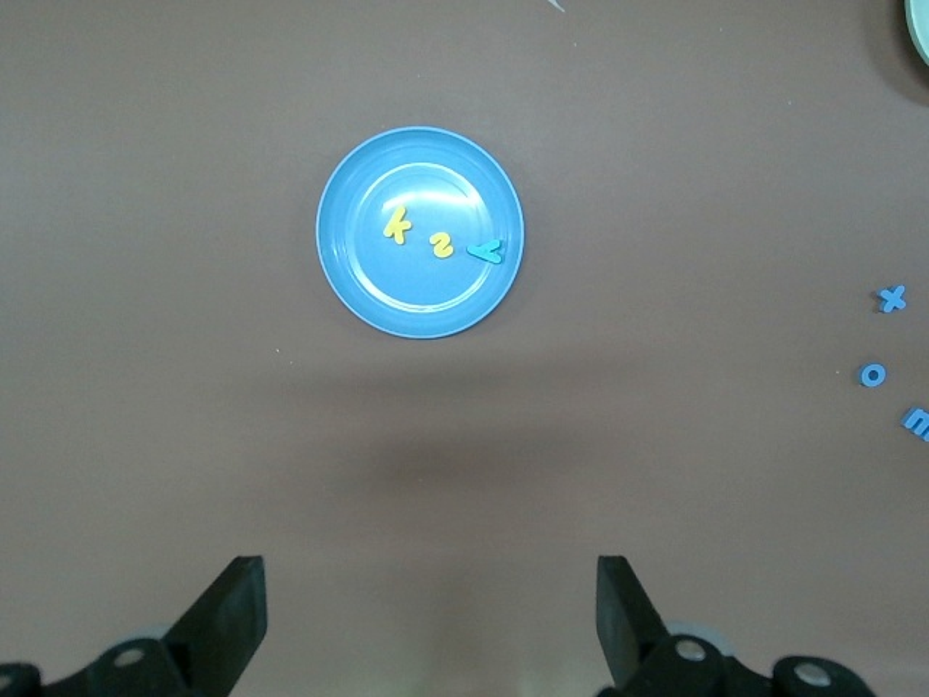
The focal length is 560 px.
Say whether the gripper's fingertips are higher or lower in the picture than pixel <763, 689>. higher
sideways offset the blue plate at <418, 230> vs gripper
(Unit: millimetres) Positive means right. -40
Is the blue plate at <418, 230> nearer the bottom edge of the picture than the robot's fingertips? no
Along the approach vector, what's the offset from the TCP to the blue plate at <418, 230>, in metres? 0.403
